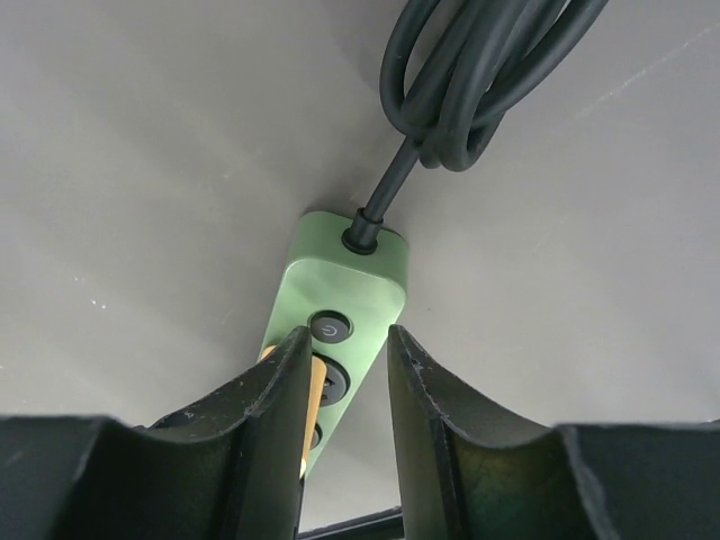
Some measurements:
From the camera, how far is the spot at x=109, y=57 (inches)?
5.9 in
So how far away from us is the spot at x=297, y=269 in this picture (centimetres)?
15.7 cm
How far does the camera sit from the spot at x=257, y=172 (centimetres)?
16.9 cm
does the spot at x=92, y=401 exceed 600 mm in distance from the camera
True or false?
False
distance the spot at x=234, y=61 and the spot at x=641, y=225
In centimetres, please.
15.5 cm
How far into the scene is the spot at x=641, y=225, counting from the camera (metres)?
0.160 m
